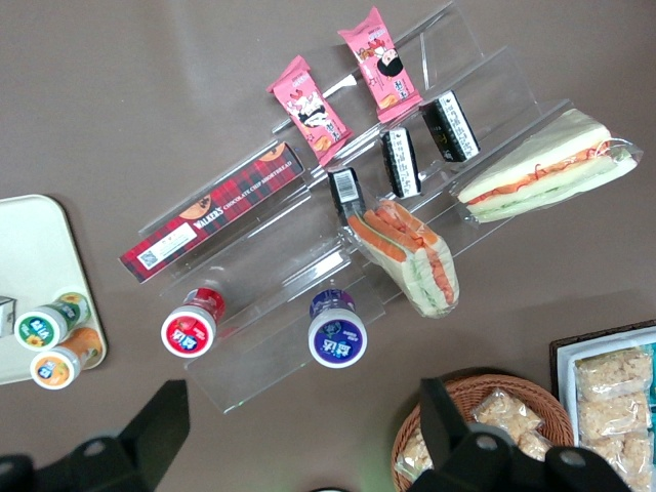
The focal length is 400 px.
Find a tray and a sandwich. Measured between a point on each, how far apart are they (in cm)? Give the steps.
Tray: at (39, 265), depth: about 56.2 cm
Sandwich: at (415, 256), depth: about 32.9 cm
Gap across the image: about 49.0 cm
Depth gap = 56.2 - 32.9 = 23.3 cm
Total distance = sqrt(gap across the image^2 + depth gap^2) = sqrt(49.0^2 + 23.3^2) = 54.3 cm
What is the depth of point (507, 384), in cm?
60.3
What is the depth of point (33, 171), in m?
0.536
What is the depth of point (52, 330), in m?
0.497
